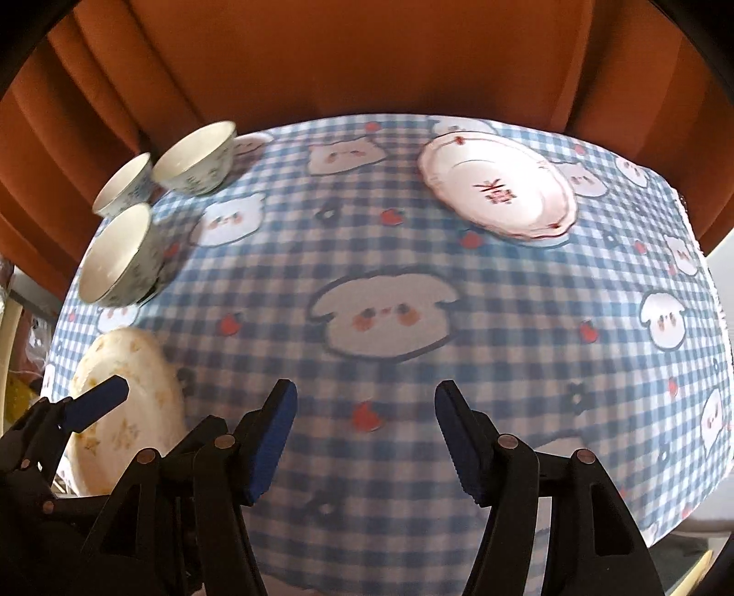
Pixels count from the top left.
Out of the red-marked plate at column 497, row 190 and point column 435, row 444, closest to the camera is point column 435, row 444.
In this image, the depth of point column 496, row 306 is roughly 21.9 centimetres.
Between point column 261, row 510 and point column 258, row 429, the one that lies farther from the camera is point column 261, row 510.
The depth of point column 440, row 333 is 21.4 centimetres.
The red-marked plate at column 497, row 190 and point column 496, row 306 sit about 14.3 centimetres from each other.
Straight-line distance, point column 261, row 510 to point column 435, row 444: 14.1 centimetres.
In camera coordinates, point column 505, row 169 has a depth of 27.8 centimetres.
